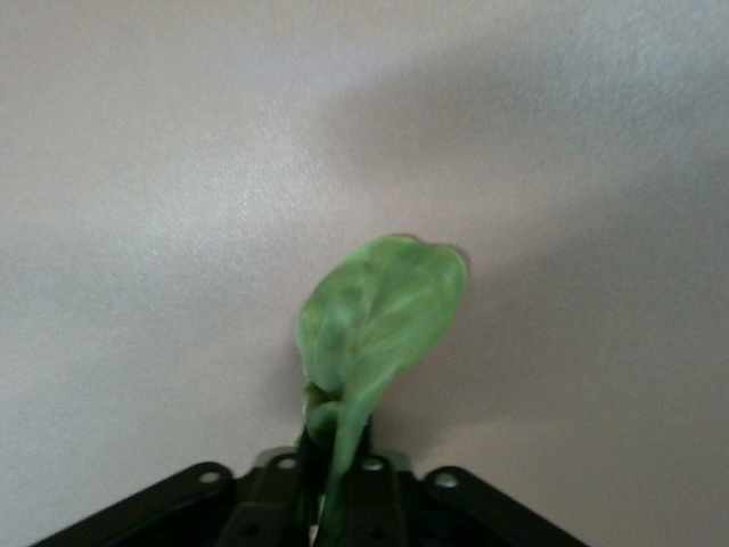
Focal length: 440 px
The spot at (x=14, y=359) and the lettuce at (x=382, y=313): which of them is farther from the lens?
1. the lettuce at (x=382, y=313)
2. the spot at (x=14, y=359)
2
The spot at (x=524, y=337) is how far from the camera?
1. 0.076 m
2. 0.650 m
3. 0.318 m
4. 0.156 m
4
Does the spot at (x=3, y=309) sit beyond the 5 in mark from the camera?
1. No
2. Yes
2
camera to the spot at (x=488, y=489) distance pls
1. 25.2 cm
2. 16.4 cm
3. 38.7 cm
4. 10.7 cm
4
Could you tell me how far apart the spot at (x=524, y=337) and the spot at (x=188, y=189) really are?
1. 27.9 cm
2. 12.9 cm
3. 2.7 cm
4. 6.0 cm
2
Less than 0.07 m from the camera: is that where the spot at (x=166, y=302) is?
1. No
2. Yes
1
